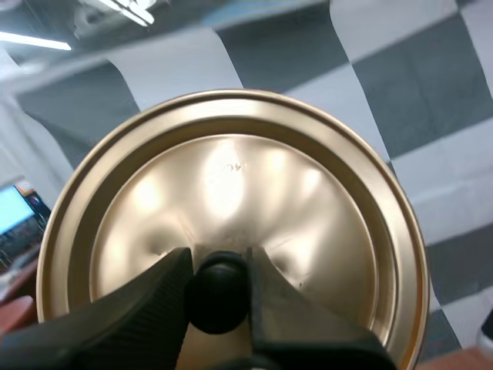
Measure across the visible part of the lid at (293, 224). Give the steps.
Actual size ≈ 16.3 cm
Edge pixels: (62, 193), (421, 242)
Apparent size = sqrt((421 - 62)^2 + (242 - 193)^2) = 362 px
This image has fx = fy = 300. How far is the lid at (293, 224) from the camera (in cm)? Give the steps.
Distance = focal length * actual size / apparent size = 300 * 16.3 / 362 = 13.5 cm
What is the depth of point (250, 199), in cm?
14.2
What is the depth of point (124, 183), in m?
0.147
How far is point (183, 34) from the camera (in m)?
0.434
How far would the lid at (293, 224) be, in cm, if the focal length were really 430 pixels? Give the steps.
Distance = focal length * actual size / apparent size = 430 * 16.3 / 362 = 19.4 cm
